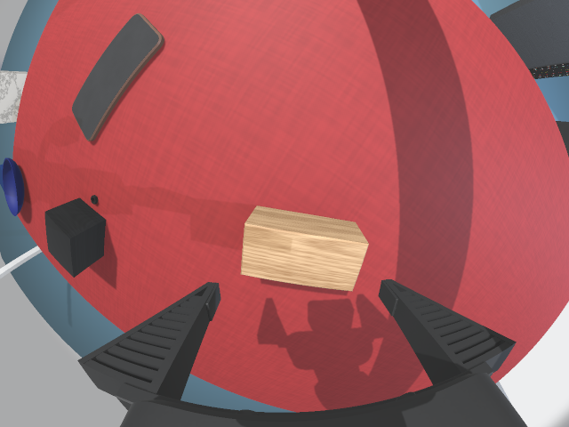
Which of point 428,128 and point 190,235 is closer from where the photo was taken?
point 428,128

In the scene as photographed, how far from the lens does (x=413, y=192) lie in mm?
173

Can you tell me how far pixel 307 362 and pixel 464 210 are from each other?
264 millimetres

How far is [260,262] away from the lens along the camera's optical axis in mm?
153

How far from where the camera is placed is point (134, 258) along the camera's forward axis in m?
0.22

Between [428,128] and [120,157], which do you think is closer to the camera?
[428,128]

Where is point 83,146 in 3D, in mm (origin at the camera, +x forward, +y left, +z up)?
(180, 241, 80)

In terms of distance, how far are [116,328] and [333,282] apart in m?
2.46

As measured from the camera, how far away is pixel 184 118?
167 mm

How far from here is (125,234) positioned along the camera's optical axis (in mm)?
209

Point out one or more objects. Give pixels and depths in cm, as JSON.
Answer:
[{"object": "phone", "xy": [115, 73], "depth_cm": 14.6}, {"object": "block", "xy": [302, 249], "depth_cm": 14.7}, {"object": "nut", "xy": [94, 199], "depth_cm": 19.4}]

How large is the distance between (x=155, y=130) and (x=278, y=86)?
0.12 meters

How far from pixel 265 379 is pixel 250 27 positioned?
0.43 meters

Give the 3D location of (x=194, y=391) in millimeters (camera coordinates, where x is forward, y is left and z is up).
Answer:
(1786, 1015, -2006)

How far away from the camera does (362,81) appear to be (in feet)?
0.49

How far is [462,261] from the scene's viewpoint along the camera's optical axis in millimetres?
190

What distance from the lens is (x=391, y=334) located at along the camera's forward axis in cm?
22.7

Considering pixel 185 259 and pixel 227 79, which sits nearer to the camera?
pixel 227 79
